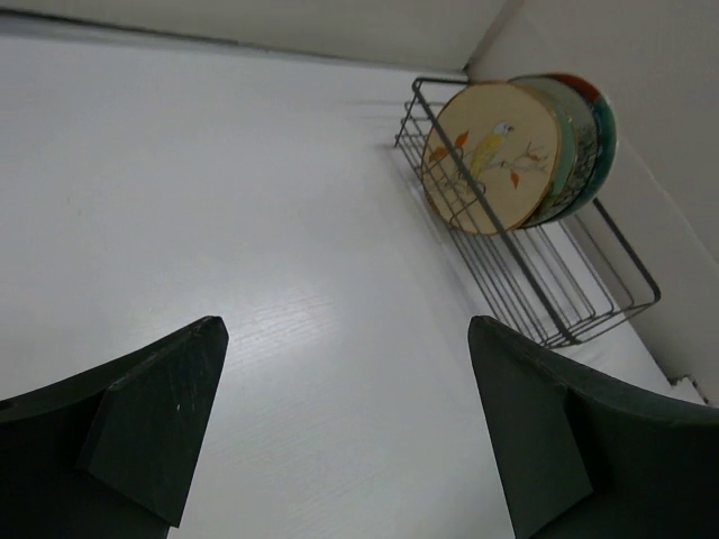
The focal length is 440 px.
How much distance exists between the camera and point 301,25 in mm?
671

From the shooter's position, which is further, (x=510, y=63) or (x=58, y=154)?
(x=510, y=63)

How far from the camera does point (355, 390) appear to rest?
1.490ft

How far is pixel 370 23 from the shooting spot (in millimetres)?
728

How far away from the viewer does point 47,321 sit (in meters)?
0.357

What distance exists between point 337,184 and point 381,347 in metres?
0.227

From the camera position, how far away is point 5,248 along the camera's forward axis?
368mm

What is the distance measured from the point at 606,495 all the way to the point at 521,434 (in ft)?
0.114

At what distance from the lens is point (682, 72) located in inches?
26.47

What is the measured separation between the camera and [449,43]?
863 millimetres

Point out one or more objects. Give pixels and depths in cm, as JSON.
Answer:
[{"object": "rack", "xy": [567, 298], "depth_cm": 70.6}, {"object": "tan plate", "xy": [492, 157], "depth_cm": 57.4}]

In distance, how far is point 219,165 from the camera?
51.1 centimetres

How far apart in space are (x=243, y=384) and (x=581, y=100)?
53.3 cm

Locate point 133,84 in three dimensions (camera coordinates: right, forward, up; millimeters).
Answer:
(-269, 510, 224)

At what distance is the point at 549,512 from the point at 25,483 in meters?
0.091

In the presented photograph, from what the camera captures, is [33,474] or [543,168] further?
[543,168]

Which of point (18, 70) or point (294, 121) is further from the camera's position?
point (294, 121)

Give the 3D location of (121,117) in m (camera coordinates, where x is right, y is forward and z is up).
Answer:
(-0.266, 0.481, 0.176)
